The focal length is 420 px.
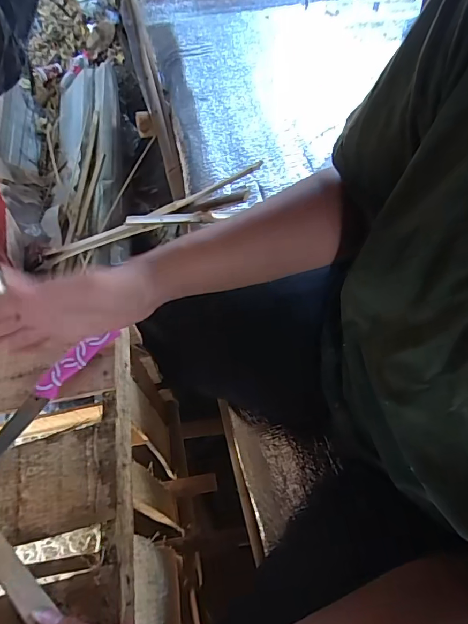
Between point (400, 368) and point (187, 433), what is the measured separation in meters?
0.48

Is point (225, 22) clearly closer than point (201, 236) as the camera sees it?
No

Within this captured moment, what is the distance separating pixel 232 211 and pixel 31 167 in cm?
126.3

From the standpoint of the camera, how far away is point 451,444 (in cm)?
32.4

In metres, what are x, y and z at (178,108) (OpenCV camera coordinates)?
(-0.118, -0.439, 0.888)

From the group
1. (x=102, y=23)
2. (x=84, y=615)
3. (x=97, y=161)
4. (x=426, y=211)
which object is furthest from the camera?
(x=102, y=23)

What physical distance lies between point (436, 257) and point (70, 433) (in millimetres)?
357

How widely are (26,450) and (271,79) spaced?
84.2 centimetres

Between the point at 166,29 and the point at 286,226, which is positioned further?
the point at 166,29

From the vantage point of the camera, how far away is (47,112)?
5.897 ft

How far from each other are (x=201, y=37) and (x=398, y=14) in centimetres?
54.9

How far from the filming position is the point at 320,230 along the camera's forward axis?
0.41m

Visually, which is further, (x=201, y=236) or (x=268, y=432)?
(x=268, y=432)

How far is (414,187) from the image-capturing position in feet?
0.92

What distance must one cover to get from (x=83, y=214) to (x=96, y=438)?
1124mm

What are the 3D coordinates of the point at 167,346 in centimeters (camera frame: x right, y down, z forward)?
(-8.8, 4.5, 58.0)

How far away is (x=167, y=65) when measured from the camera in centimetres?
100.3

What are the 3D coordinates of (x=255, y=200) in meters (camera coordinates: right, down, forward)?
(0.041, -0.209, 0.772)

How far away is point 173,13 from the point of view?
1125mm

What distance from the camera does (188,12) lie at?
1106 mm

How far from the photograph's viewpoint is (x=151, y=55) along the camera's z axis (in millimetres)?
1021

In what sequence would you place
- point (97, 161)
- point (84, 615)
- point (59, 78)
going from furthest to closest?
point (59, 78)
point (97, 161)
point (84, 615)

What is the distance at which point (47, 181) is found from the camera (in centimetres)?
161.4
